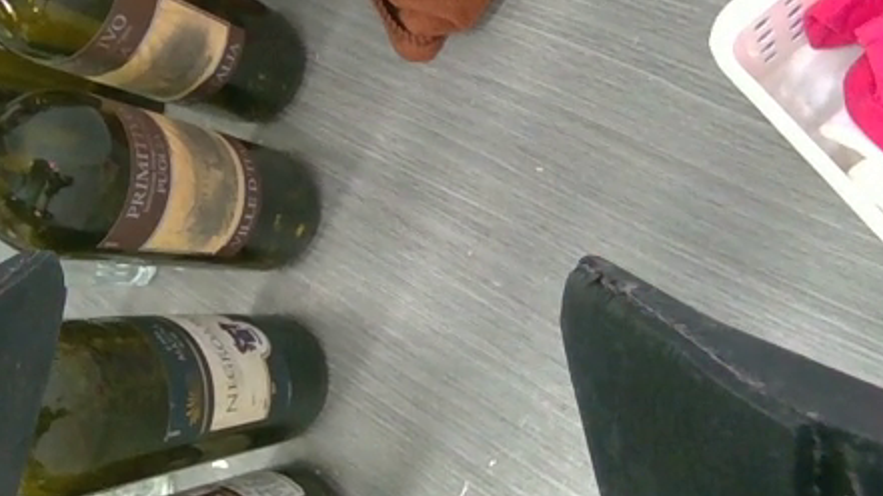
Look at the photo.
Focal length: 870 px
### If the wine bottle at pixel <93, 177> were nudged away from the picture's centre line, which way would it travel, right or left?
Left.

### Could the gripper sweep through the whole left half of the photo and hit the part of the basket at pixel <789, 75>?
No.

